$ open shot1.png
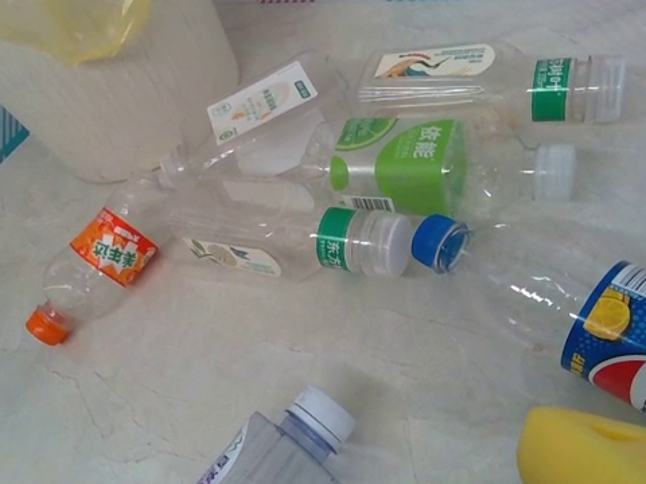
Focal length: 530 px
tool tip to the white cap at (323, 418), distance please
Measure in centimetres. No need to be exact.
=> 18 centimetres
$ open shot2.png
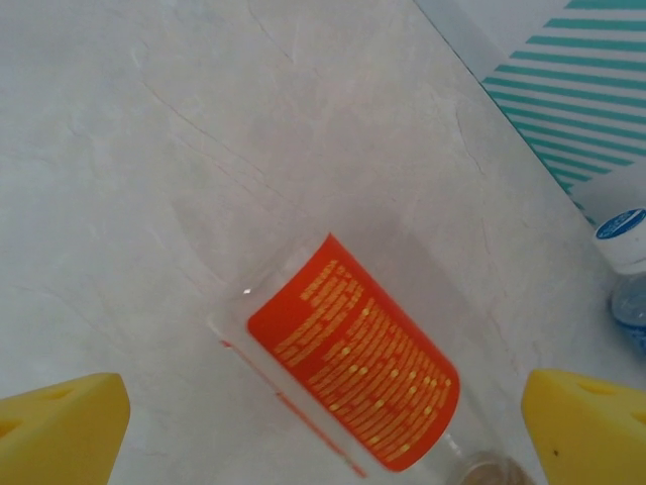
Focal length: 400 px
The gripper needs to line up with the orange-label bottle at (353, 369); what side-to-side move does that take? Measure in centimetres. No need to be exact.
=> Right 1 centimetre
